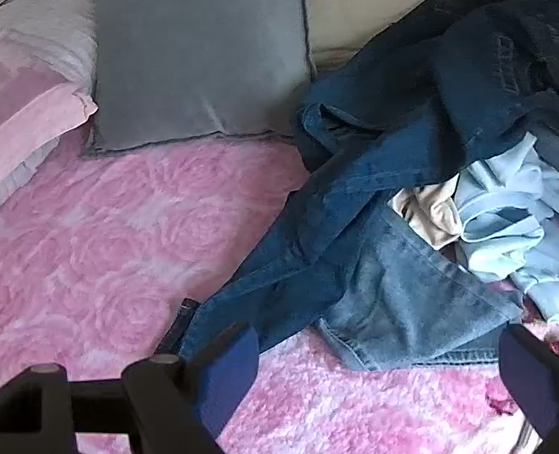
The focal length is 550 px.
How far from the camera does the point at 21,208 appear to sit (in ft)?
2.968

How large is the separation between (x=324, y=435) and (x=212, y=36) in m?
0.644

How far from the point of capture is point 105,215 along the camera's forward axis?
2.852ft

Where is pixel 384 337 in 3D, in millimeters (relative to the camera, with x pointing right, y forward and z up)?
(120, 621, -129)

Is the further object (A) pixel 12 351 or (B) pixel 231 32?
(B) pixel 231 32

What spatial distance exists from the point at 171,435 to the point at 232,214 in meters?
0.750

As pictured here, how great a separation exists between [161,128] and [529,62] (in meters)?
0.611

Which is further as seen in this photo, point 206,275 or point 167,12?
point 167,12

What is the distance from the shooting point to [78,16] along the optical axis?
3.327 feet

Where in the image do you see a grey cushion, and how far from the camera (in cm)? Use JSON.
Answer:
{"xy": [203, 34], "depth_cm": 88.0}

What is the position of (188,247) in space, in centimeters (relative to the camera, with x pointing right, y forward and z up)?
(-13.4, 79.8, -3.0)

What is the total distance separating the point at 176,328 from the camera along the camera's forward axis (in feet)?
2.296

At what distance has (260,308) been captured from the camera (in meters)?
0.682

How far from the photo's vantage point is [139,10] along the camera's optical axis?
0.904m

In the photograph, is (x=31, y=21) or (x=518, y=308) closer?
(x=518, y=308)

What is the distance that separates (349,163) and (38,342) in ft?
1.614

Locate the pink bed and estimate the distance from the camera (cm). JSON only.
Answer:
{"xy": [60, 261], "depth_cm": 80.9}

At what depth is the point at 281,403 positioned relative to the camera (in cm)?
60.0

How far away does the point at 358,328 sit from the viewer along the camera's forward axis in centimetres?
64.0

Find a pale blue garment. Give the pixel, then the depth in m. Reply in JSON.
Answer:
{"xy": [523, 225], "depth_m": 0.614}
